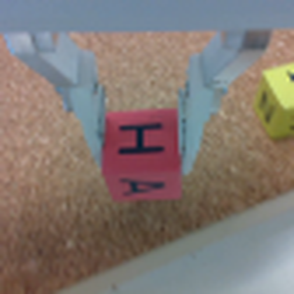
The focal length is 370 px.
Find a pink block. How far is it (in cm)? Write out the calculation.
Pixel: (141, 159)
Edges: (103, 154), (176, 154)
Span in the image = 176 - 103 = 73 px
True span ≈ 3.7 cm
Distance from the camera = focal length · true span / span in the image = 370 · 3.7 / 73 = 18.8 cm
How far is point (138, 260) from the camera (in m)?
0.220
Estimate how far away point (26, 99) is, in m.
0.282
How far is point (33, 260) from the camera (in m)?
0.217
